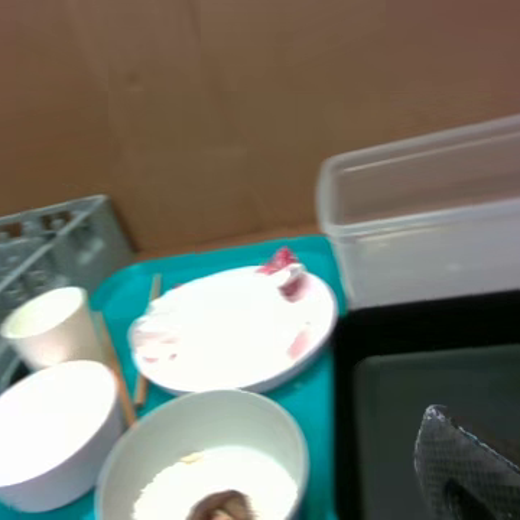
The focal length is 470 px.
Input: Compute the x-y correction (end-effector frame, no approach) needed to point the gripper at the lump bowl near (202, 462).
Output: 0.7 centimetres to the right and 18.2 centimetres down should do it.
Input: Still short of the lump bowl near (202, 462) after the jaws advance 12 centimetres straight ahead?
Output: Yes.
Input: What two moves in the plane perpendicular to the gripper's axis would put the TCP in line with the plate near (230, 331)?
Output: The alignment correction needed for the plate near (230, 331) in the end effector's frame is 3.5 centimetres to the right and 17.8 centimetres down.
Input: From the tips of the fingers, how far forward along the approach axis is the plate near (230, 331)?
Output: Estimated 30.6 centimetres.
